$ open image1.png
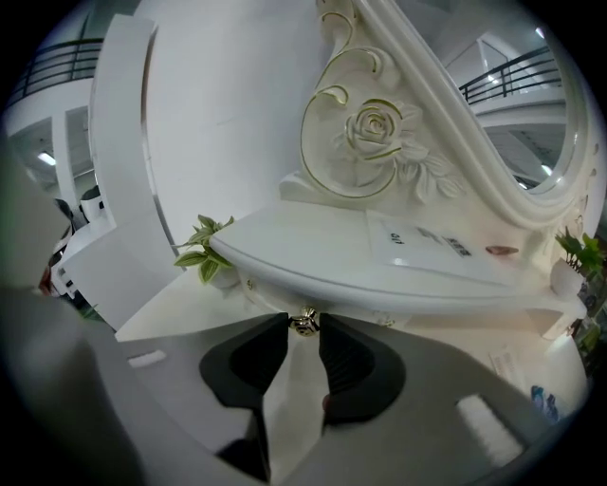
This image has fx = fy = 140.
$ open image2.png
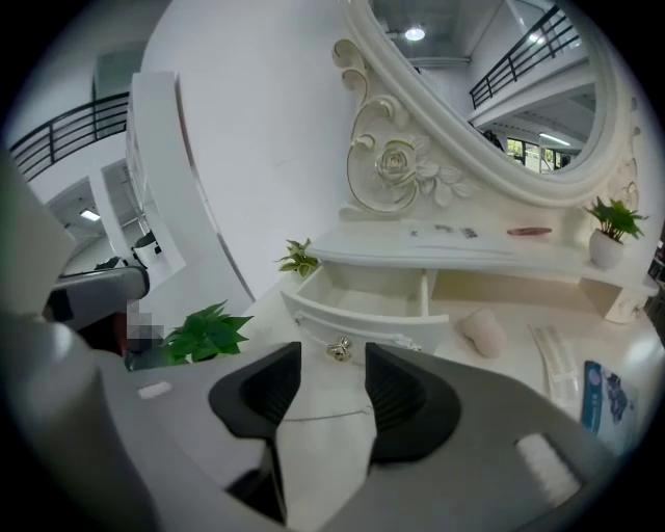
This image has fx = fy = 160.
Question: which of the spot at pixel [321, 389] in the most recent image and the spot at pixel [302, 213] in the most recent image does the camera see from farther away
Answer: the spot at pixel [302, 213] in the most recent image

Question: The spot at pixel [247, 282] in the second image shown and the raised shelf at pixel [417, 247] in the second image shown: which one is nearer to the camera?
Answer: the raised shelf at pixel [417, 247] in the second image shown

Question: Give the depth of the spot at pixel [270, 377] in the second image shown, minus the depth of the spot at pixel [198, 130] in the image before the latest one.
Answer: -8.9 inches

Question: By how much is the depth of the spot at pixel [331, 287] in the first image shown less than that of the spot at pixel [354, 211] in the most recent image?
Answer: 8.4 inches

